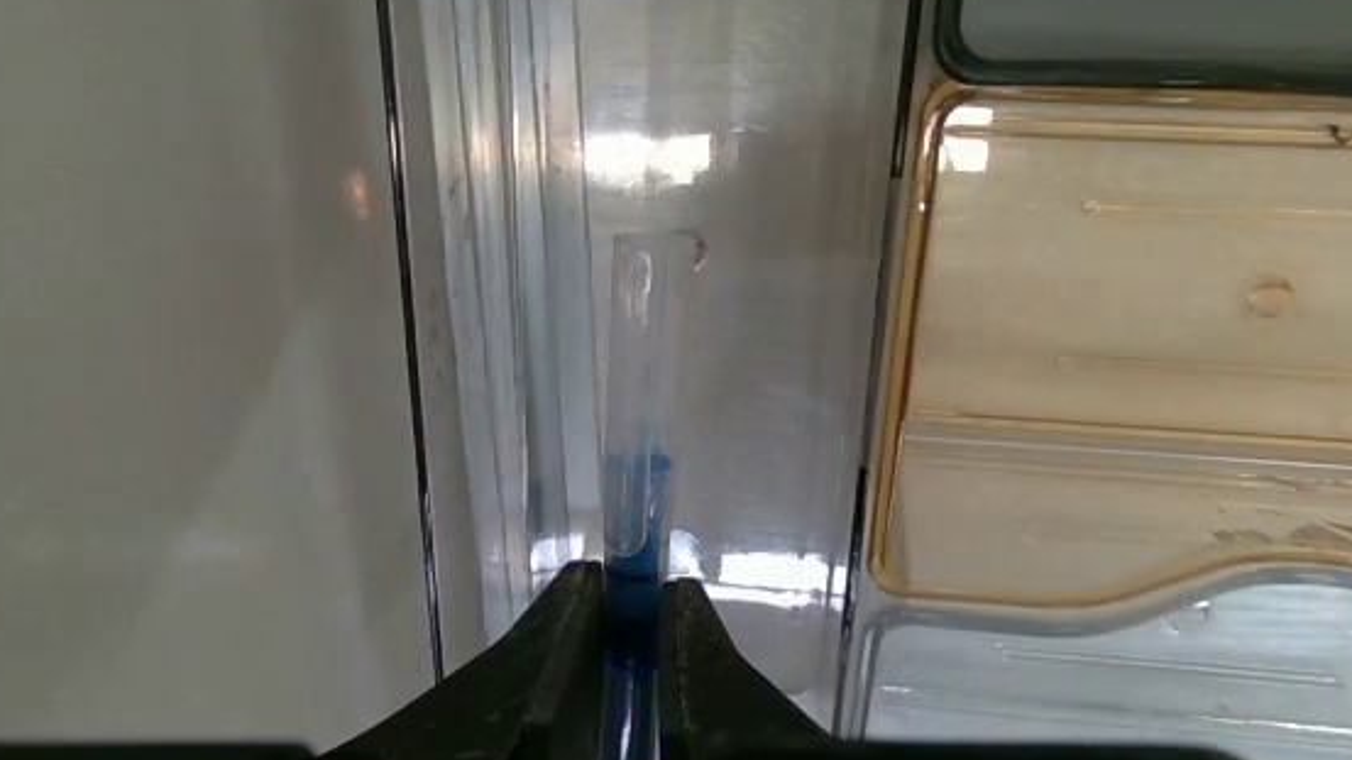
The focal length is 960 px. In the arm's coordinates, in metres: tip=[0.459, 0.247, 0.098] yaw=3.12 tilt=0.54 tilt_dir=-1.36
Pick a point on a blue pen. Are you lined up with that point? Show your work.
Blue pen: pixel (656, 265)
Where the gripper would land: (692, 437)
Gap right in the image ~ -0.008 m
Gap up in the image ~ 0.040 m
Image right, in the arm's axes = (cos(yaw), sin(yaw)) = (cos(3.12), sin(3.12)) = (-1.000, 0.022)
Image up, in the arm's axes = (-sin(yaw), cos(yaw)) = (-0.022, -1.000)
Move = gap right * image right + gap up * image up = -0.008 * (-1.000, 0.022) + 0.040 * (-0.022, -1.000) = (0.007, -0.040) m
Goal = tip + move = (0.459, 0.247) + (0.007, -0.040) = (0.466, 0.207) m
Distance to move = sqrt(0.007**2 + (-0.040)**2) = 0.041 m
Lined up (within 0.02 m)? 0.041 >= 0.02, so no
